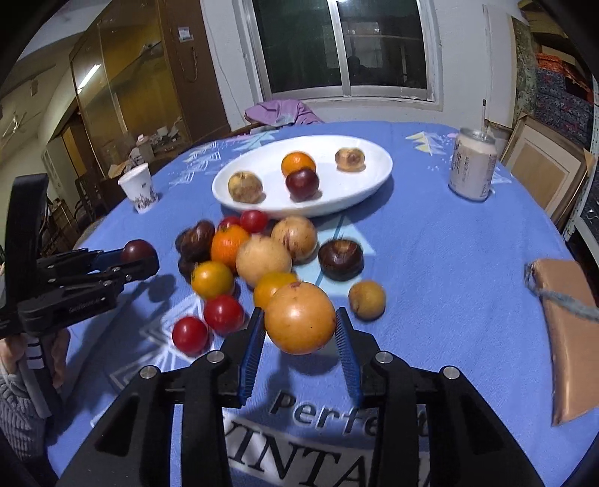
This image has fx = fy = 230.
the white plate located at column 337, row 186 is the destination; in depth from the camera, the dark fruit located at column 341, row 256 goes farther
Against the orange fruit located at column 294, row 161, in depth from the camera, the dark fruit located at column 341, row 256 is closer.
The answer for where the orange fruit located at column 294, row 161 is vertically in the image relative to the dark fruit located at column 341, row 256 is up.
